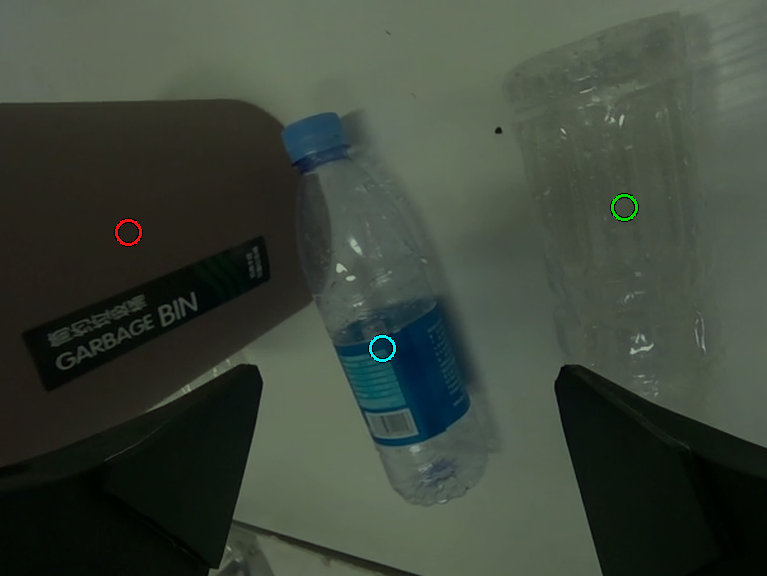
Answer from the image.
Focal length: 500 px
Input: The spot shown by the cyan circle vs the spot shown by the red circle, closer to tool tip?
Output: spot shown by the cyan circle
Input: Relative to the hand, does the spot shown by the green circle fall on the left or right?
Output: right
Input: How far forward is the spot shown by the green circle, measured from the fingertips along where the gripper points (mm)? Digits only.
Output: 92
